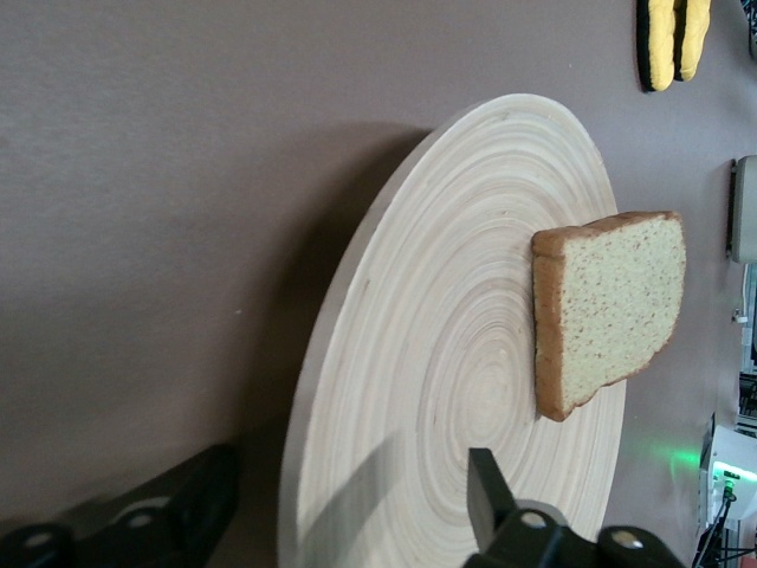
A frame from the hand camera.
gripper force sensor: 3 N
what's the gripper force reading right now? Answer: 3 N
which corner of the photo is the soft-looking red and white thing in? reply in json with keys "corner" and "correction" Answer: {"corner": "top right", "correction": "it's yellow and black, not red and white"}
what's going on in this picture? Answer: a thick slice of bread sits on a round pale wooden board on a brownish-grey surface, with black gripper fingers at the bottom and some equipment off to the right.
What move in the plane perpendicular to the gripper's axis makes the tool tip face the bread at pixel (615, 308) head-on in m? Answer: 0.155 right, 0.040 up
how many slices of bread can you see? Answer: just one
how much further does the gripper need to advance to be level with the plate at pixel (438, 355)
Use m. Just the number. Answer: 0.042
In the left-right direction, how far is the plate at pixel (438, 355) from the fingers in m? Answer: 0.035 right
